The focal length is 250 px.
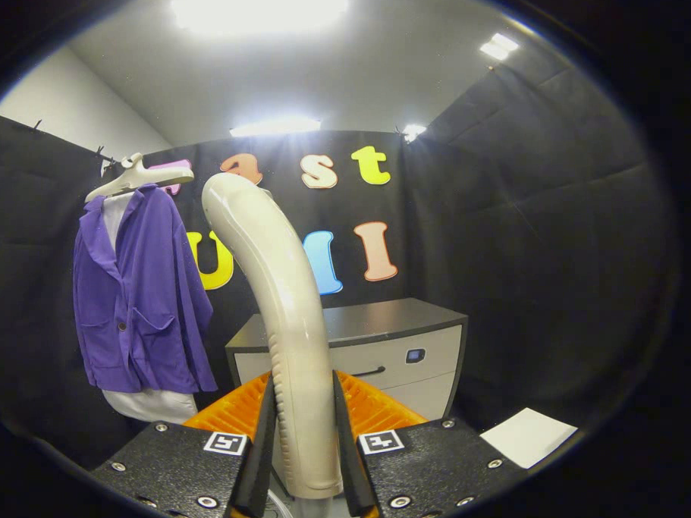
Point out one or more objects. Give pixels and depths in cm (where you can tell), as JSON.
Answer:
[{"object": "purple jacket", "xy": [140, 293], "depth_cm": 39.2}, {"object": "white garment", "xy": [152, 403], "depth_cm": 34.5}, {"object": "pale hanger", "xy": [133, 177]}, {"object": "grey cabinet", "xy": [387, 339], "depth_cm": 44.3}, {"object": "white sheet", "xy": [527, 436]}, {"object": "garment steamer", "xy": [281, 309], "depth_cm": 12.3}]

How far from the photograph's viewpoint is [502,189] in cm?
66.6

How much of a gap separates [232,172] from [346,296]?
0.845 m

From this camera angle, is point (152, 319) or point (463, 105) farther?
point (463, 105)

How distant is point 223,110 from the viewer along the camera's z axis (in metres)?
2.131

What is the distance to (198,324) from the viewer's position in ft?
1.540

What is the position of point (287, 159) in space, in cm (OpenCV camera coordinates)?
(-26.9, -56.4, 110.9)

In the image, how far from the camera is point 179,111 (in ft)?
6.139

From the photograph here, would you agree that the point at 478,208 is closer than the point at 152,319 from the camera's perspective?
No

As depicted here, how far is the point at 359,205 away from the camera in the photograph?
1.128 m

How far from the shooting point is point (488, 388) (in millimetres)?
663

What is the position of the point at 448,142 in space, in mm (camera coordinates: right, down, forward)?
(458, -555, 881)

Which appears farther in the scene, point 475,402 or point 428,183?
point 428,183

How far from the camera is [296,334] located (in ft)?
0.391

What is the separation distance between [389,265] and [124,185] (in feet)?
3.453

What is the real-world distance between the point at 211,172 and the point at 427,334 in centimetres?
116.6

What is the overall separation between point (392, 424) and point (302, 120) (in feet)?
11.048

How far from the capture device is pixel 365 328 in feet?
1.627
